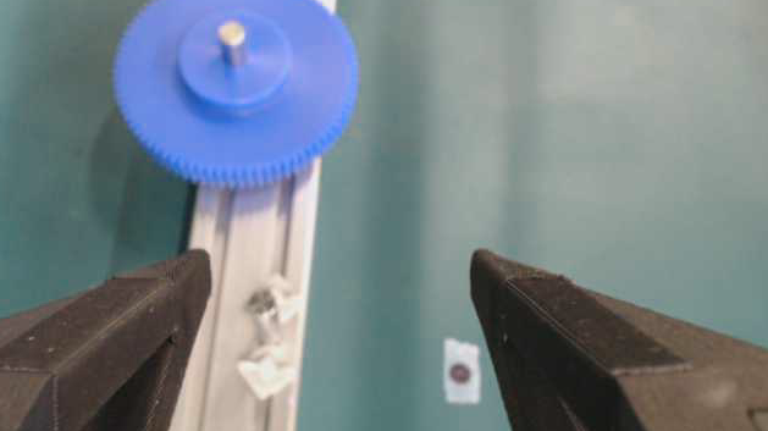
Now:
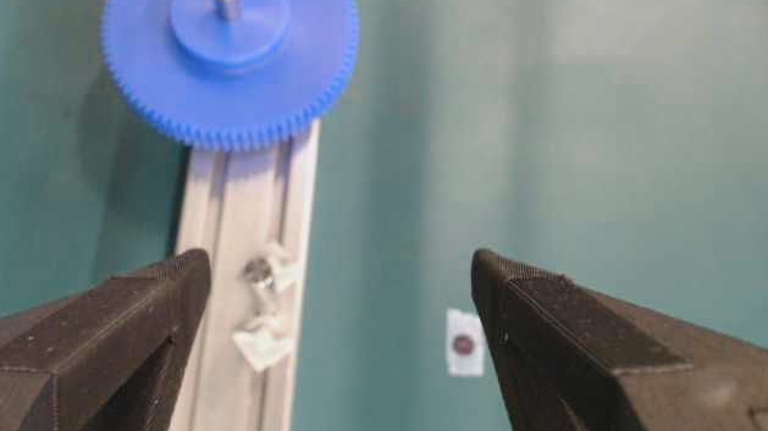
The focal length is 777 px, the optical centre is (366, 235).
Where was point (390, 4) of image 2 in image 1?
[387, 48]
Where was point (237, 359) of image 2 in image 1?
[242, 388]
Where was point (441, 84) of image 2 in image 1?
[436, 124]
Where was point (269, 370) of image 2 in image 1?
[272, 398]
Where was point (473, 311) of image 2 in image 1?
[469, 341]
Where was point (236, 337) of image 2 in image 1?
[241, 366]
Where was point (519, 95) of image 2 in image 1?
[511, 134]
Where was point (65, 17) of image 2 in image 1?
[77, 62]
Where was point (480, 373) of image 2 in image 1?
[477, 400]
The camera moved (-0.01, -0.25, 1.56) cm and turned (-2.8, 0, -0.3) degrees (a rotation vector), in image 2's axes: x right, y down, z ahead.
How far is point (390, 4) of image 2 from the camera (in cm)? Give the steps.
In image 1: (387, 48)
Lens distortion: small
Without the rotation = (387, 48) rotated by (2.8, 0, 0.3) degrees = (388, 7)
Disparity in y = 7 - 4 = 3 px, too small to triangulate
Depth by eye ≈ 42.9 cm
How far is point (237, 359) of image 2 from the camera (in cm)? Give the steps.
In image 1: (242, 388)
Lens distortion: small
Without the rotation = (242, 388) rotated by (2.8, 0, 0.3) degrees = (242, 348)
Disparity in y = 348 - 359 = -11 px
Pixels from centre = 348 - 235 = 113 px
Depth = (focal length * move down - pixels from centre * move ahead) / disparity = (777 * (-0.25) - 113 * 1.56) / (-11) = (-194.25 - 176.28) / (-11) = -370.53 / (-11) = 33.7 cm
